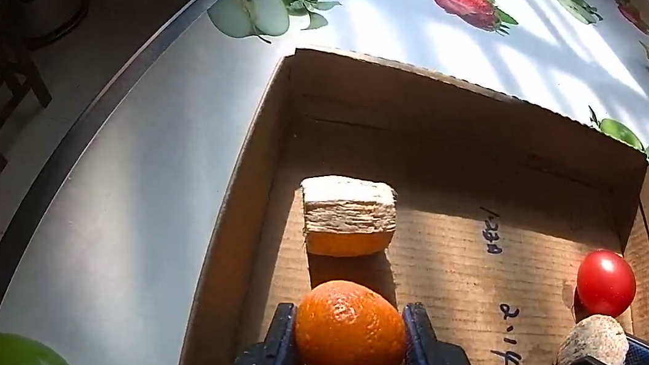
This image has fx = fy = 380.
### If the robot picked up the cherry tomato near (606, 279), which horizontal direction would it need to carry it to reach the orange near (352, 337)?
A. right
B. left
B

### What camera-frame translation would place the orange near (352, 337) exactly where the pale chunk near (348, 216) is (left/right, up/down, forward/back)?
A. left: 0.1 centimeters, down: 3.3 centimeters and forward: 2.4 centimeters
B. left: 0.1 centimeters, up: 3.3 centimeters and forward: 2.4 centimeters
B

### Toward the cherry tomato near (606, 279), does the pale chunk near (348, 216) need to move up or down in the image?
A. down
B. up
A

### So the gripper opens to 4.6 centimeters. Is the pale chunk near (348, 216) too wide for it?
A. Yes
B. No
B

